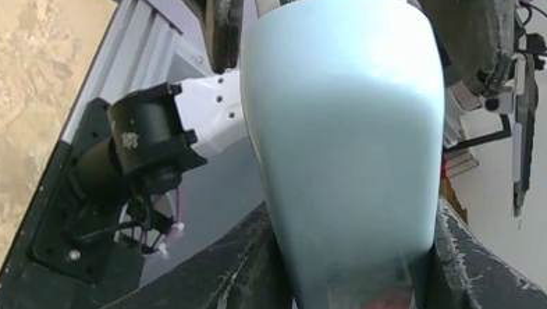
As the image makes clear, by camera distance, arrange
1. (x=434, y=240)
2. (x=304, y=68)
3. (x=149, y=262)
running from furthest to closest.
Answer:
(x=149, y=262)
(x=434, y=240)
(x=304, y=68)

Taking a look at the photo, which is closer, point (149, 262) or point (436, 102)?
point (436, 102)

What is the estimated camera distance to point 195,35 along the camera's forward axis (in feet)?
2.863

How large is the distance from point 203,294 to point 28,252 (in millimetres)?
525

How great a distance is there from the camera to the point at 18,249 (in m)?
0.567

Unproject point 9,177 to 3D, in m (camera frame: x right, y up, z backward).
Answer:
(-0.231, -0.018, -0.593)

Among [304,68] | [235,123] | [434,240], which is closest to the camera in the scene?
[304,68]

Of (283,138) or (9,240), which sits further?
(9,240)

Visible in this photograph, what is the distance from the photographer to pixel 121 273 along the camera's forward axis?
0.631m

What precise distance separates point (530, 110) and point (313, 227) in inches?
28.52

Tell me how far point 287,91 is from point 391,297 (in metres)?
0.052

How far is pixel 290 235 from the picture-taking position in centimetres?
10.0

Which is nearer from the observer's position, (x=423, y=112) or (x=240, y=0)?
(x=423, y=112)

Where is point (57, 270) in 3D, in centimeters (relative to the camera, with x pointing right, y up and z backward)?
(-18.4, -10.0, -58.3)

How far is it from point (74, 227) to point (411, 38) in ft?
1.872

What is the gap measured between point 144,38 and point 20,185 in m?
0.281

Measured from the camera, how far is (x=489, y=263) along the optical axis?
93 millimetres

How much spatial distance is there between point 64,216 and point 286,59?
56.5cm

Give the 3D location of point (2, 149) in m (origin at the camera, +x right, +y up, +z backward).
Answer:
(-0.239, 0.007, -0.598)

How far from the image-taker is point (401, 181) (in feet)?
0.287

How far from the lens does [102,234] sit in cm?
61.8

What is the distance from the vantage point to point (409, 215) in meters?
0.094

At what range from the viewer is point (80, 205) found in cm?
62.1
